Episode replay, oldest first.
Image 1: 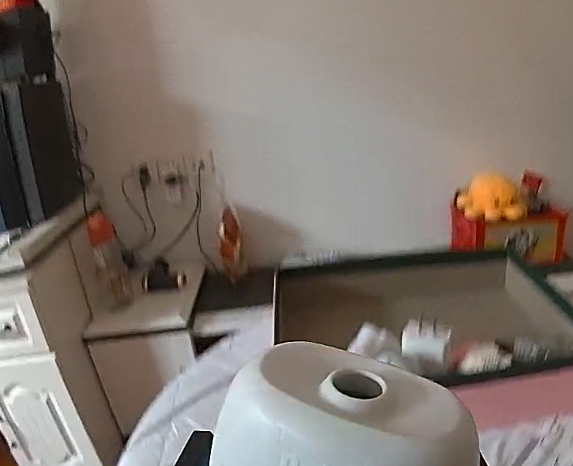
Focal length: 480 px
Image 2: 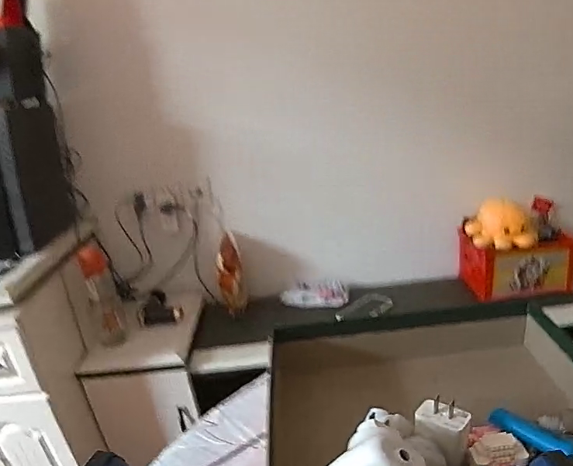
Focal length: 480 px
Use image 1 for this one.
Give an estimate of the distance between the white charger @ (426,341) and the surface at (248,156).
Close to 1.1 m.
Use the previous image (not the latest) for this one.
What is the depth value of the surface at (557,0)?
1.3 m, roughly.
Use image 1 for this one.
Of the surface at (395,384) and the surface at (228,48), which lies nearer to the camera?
The surface at (395,384) sits closer.
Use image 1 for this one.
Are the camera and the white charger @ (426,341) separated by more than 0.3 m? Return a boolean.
True
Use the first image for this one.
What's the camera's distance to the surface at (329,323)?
0.5 m.
